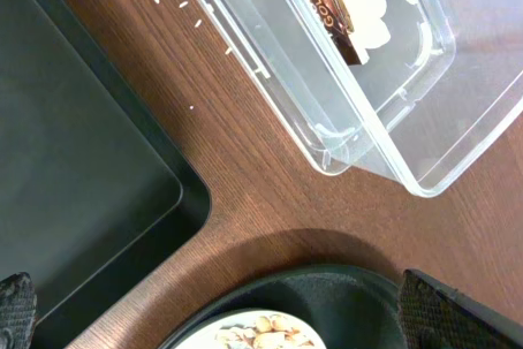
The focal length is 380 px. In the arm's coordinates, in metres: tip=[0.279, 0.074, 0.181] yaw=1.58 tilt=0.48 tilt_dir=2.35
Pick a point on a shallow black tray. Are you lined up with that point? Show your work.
Shallow black tray: pixel (23, 174)
Going straight down, the gripper lands at: (126, 174)
Error right in the image ~ -0.068 m
Error up in the image ~ 0.003 m
Image right, in the arm's axes = (cos(yaw), sin(yaw)) = (cos(1.58), sin(1.58)) = (-0.009, 1.000)
Image up, in the arm's axes = (-sin(yaw), cos(yaw)) = (-1.000, -0.009)
Move = error right * image right + error up * image up = -0.068 * (-0.009, 1.000) + 0.003 * (-1.000, -0.009) = (-0.002, -0.068) m
Target = tip + move = (0.279, 0.074) + (-0.002, -0.068) = (0.277, 0.006) m
Distance to move = sqrt((-0.002)**2 + (-0.068)**2) = 0.068 m
Lined up (within 0.02 m)? 0.068 >= 0.02, so no
